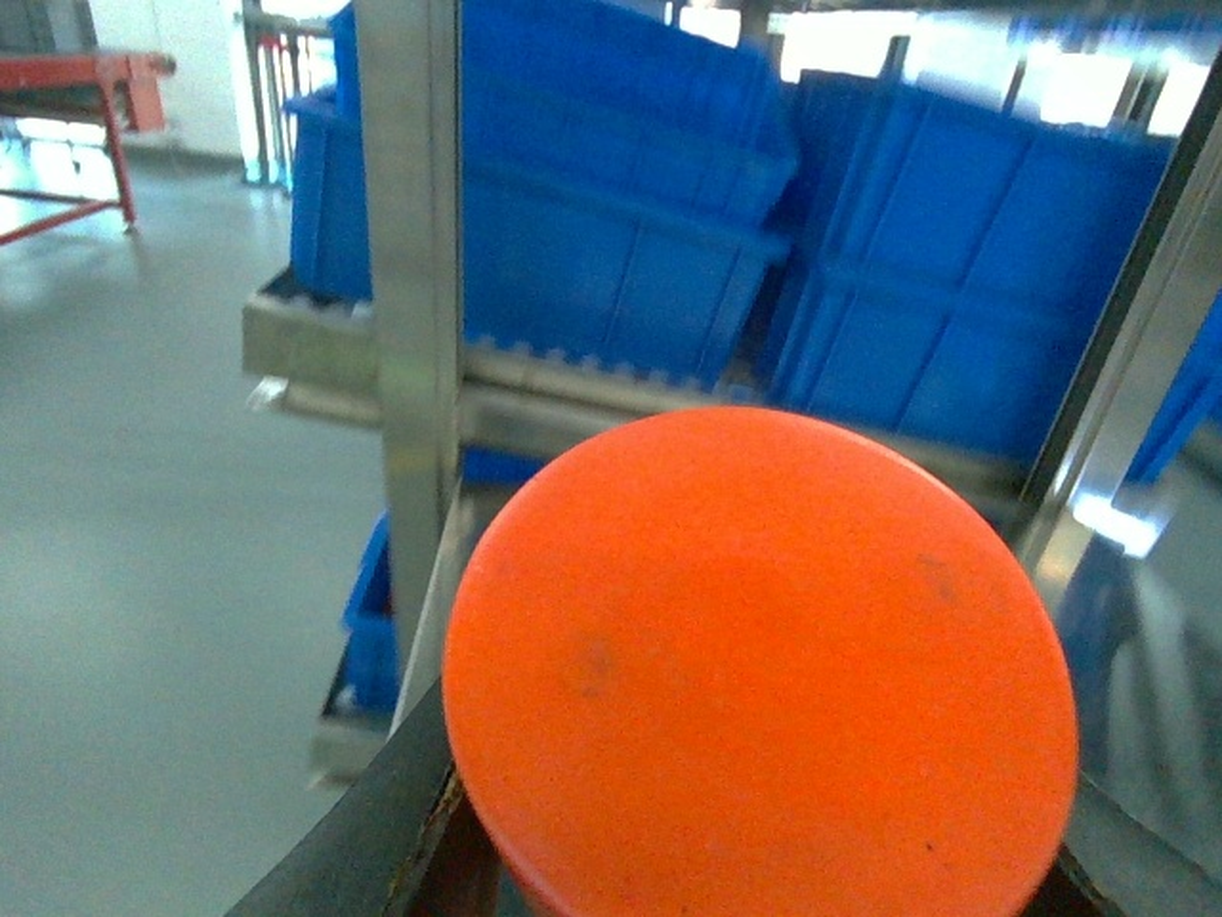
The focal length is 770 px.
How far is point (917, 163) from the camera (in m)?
0.660
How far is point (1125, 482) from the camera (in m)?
0.833
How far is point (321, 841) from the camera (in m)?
0.067
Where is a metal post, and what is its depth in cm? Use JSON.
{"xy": [409, 39], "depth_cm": 50.5}
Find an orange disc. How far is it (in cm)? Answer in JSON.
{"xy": [757, 679], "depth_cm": 6.2}
